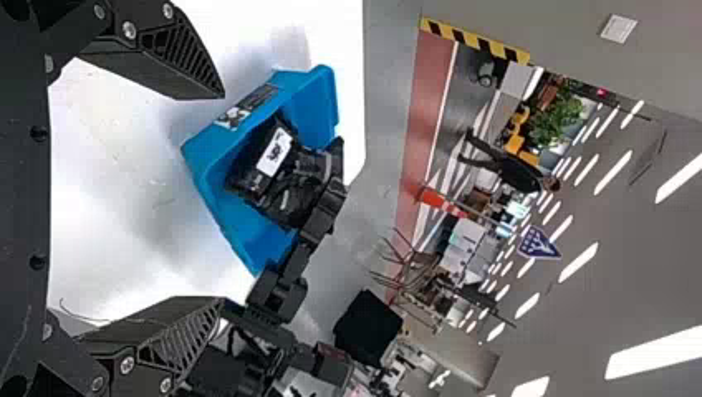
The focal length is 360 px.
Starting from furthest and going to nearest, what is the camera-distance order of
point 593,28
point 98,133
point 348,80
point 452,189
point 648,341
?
point 452,189, point 648,341, point 593,28, point 348,80, point 98,133

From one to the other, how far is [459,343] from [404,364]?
132.7 centimetres

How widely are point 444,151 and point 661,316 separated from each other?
3.12m

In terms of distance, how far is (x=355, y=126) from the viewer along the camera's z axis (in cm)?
77.4

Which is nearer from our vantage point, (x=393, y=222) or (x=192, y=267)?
(x=192, y=267)

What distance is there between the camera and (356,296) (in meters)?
5.00

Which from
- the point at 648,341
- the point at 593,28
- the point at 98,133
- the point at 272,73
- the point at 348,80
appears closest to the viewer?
the point at 98,133

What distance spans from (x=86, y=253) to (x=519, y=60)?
255.6 cm

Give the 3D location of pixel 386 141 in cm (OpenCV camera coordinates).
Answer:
(31.7, -50.3, 323.4)

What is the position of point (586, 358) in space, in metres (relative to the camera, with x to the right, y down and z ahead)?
(2.636, 1.807, 3.970)

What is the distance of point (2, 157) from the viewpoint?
0.08m

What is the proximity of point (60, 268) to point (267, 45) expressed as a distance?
1.139 ft

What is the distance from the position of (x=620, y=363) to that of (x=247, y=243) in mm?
4039

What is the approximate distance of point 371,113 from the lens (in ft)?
8.88

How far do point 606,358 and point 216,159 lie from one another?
15.123ft

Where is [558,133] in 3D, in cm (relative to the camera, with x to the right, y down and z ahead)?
(581.7, -180.1, 998.7)

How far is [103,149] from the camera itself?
34.8 cm

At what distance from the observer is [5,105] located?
0.08 metres

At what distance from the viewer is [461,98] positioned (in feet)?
15.47

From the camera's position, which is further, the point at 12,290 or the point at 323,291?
the point at 323,291

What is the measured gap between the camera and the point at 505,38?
7.455ft

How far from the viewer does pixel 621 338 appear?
3594 mm

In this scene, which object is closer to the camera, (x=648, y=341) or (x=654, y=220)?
(x=648, y=341)
